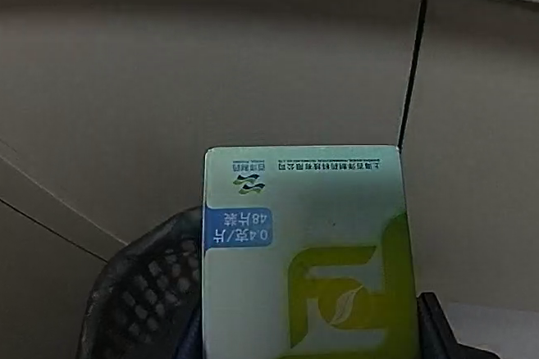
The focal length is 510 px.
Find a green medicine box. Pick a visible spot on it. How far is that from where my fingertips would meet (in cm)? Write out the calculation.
Where the fingertips would meet: pixel (320, 323), depth: about 12.9 cm
Green medicine box: pixel (306, 279), depth: about 10.7 cm
Forward = object depth - fingertip depth = 10.7 - 12.9 = -2.2 cm
Right of the fingertips: about -0.3 cm
Down from the fingertips: about -1.6 cm
Straight-line distance = sqrt(forward^2 + right^2 + down^2) = sqrt((-2.2)^2 + (-0.3)^2 + (-1.6)^2) = 2.7 cm
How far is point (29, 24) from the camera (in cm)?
24.1
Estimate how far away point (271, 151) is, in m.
0.117
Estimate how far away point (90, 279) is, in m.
0.742
